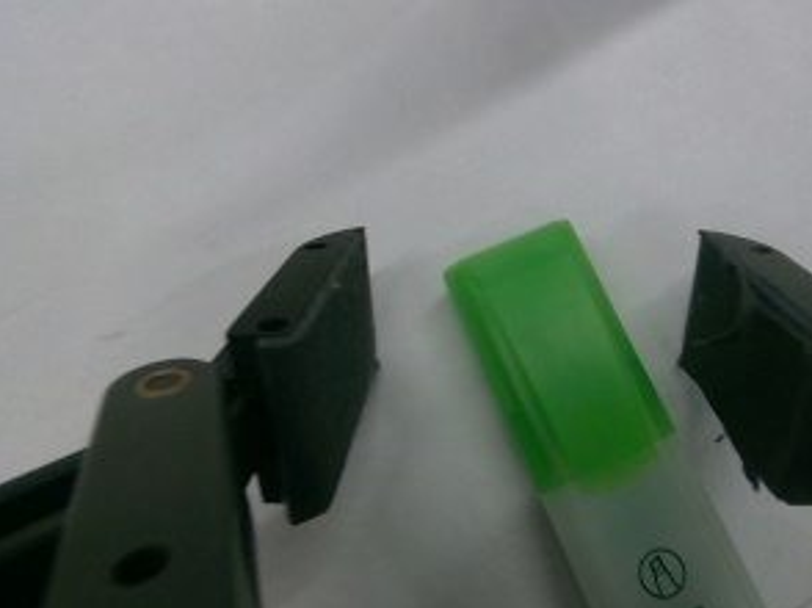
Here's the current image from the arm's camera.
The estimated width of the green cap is 2 cm.
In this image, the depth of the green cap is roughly 9 cm.
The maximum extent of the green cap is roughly 4 cm.
